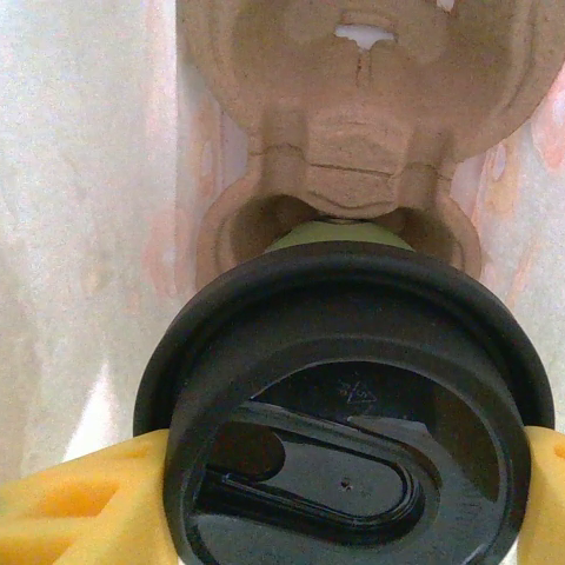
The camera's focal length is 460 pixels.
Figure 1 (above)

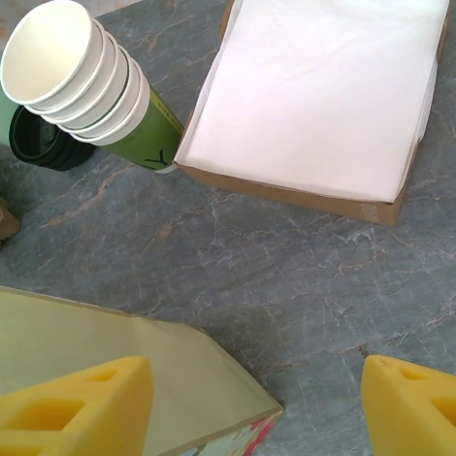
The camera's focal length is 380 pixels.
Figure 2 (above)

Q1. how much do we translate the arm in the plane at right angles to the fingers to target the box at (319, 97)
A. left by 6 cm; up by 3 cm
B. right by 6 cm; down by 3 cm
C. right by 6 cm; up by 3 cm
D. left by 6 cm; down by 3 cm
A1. C.

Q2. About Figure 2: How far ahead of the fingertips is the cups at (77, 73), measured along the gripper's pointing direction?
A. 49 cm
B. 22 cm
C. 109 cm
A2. B.

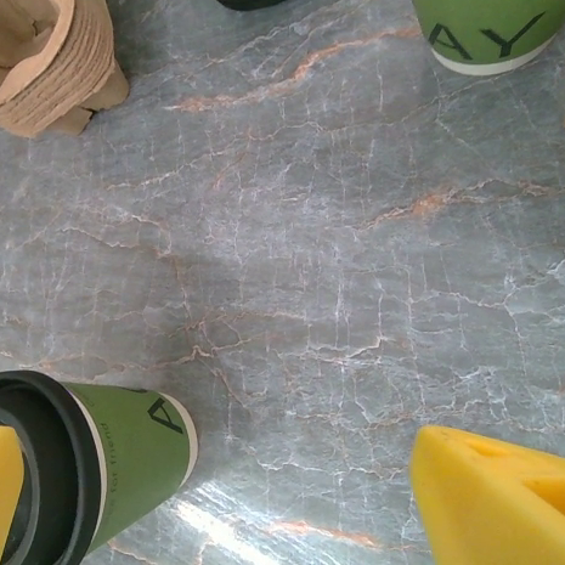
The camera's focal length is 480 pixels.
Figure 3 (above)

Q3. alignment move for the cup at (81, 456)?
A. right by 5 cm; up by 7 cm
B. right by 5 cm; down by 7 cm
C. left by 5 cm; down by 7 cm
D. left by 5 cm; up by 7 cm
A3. C.

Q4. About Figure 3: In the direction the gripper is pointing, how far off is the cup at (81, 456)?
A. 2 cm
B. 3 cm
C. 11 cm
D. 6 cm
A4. D.

